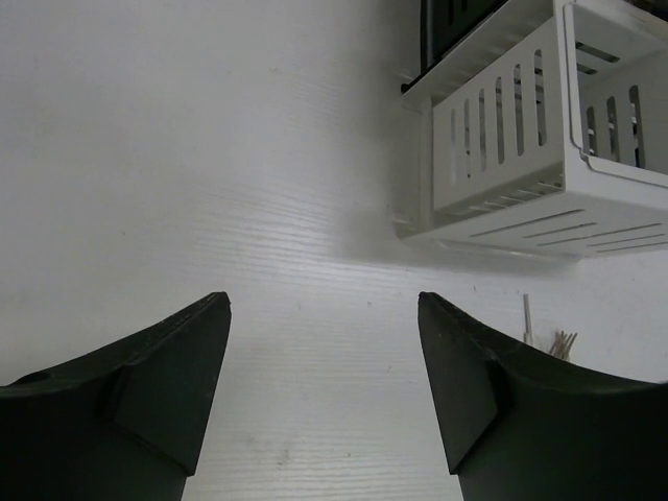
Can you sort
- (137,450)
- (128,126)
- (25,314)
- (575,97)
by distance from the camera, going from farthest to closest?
(128,126), (25,314), (575,97), (137,450)

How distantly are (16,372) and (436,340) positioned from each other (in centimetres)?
20.0

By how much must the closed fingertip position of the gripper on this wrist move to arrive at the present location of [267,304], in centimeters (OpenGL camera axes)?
(-3.6, -1.2, -9.5)

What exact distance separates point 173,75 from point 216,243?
0.10 m

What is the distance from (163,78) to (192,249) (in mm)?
101

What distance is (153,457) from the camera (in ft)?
0.29

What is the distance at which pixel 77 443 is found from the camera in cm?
6.4

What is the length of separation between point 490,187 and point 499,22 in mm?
87

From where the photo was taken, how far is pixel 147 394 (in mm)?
86

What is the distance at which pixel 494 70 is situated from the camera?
0.742ft

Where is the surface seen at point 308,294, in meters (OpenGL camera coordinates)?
(-0.018, -0.024, -0.255)

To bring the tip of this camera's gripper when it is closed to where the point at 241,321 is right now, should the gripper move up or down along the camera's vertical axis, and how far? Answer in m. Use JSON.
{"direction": "down", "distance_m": 0.022}

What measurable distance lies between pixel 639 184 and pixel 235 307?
214 millimetres

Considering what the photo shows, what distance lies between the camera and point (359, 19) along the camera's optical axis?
29.2 cm

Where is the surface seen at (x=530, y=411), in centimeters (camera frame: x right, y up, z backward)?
(2.9, -2.3, -6.1)

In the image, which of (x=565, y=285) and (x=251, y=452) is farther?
(x=565, y=285)

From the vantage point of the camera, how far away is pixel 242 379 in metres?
0.23

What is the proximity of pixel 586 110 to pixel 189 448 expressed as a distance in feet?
0.92

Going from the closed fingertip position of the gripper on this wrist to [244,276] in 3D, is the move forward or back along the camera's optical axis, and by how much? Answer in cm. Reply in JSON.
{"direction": "forward", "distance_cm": 9.1}

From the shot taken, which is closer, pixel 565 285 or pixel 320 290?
pixel 320 290

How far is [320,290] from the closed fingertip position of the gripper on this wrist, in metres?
0.11

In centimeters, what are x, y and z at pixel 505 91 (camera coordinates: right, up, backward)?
(9.0, 8.8, -21.6)

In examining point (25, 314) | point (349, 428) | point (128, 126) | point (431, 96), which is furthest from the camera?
point (431, 96)

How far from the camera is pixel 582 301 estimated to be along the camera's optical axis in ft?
1.16

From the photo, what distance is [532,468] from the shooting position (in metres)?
0.07

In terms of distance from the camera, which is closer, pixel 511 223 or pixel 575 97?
pixel 575 97

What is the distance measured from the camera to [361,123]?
28.4 centimetres
